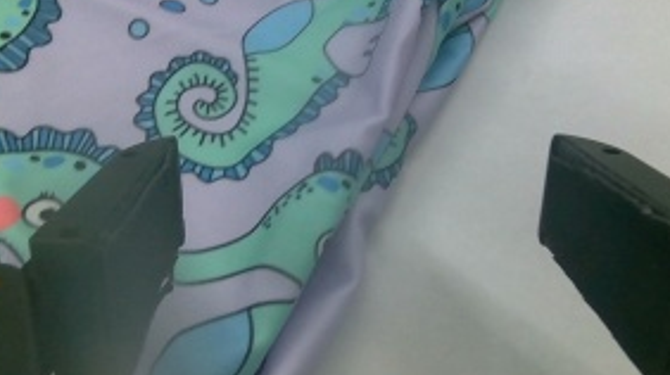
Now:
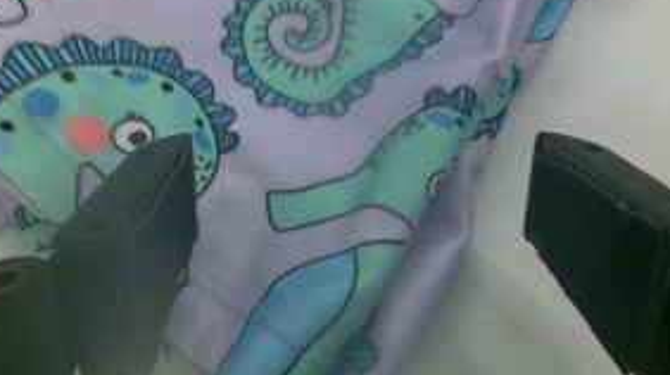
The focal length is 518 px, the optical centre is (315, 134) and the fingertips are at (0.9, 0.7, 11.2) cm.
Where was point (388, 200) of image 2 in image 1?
[280, 260]
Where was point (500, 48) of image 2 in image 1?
[383, 111]
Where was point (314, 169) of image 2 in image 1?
[215, 230]
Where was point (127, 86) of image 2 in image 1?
[42, 169]
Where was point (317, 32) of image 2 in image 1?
[223, 101]
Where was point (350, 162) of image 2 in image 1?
[247, 222]
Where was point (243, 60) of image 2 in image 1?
[155, 131]
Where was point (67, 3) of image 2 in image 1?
out of view
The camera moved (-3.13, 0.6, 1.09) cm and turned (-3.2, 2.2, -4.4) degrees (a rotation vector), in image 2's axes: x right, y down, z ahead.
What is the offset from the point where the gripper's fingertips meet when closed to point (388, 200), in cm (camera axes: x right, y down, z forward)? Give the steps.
Same point in image 1: (280, 260)
Lens distortion: small
Without the rotation = (280, 260) rotated by (3.2, -2.2, 4.4) degrees = (252, 226)
Shift in x = 252 - 388 = -136 px
Pixels from centre = 252 - 315 = -63 px
Depth = (focal length * move right - pixels from centre * move ahead) / shift = (518 * (-3.13) - (-63) * 1.09) / (-136) = (-1621.34 - (-68.67)) / (-136) = -1552.67 / (-136) = 11.4 cm
Right of the camera = (x - centre x) * depth / focal length = (388 - 315) * 11.4 / 518 = 1.6 cm
Down from the camera = (y - centre y) * depth / focal length = (200 - 134) * 11.4 / 518 = 1.5 cm
Offset = (right, down, depth) - fingertips = (1.6, 1.5, 11.4) - (0.9, 0.7, 11.2) = (0.7, 0.8, 0.2) cm
Between the fingers? yes
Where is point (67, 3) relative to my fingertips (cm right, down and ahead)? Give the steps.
Same point in image 1: out of view, so can't triangulate
Depth by eye: about 13.8 cm
Right of the camera = (x - centre x) * depth / focal length = (67 - 315) * 13.8 / 518 = -6.6 cm
Down from the camera = (y - centre y) * depth / focal length = (3 - 134) * 13.8 / 518 = -3.5 cm
Offset = (right, down, depth) - fingertips = (-6.6, -3.5, 13.8) - (0.9, 0.7, 11.2) = (-7.5, -4.2, 2.6) cm
Between the fingers? no
